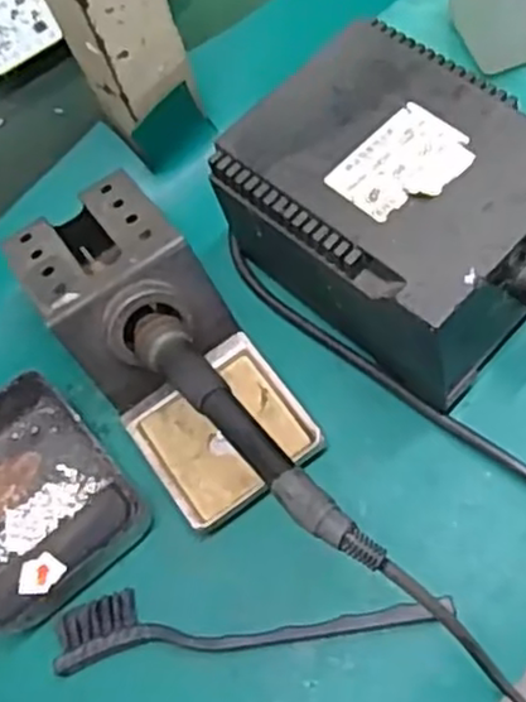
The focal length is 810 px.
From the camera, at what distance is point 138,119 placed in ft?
1.372

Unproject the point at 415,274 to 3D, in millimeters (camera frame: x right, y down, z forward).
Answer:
(61, -30, 311)

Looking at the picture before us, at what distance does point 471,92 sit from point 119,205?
16.7 centimetres

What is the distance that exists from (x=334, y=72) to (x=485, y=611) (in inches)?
9.77

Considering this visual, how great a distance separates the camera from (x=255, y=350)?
396 millimetres

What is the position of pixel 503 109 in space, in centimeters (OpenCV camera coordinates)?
(10.5, -10.6, 34.0)

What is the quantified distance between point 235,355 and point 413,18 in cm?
22.7

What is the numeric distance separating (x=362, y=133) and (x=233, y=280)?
0.355 ft

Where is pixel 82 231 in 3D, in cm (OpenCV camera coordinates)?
(-8.5, -5.8, 41.1)

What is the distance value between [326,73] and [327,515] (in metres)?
0.202

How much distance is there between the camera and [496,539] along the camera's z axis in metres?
0.349

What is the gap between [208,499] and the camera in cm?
36.6

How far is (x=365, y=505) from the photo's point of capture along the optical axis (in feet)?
1.198

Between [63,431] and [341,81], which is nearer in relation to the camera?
[341,81]

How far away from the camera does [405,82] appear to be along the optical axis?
354 mm

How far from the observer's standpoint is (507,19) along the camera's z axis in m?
0.404

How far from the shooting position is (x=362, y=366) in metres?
0.394

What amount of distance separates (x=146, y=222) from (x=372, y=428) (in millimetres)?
140

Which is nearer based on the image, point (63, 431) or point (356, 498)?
point (356, 498)

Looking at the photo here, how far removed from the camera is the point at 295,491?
0.944 ft
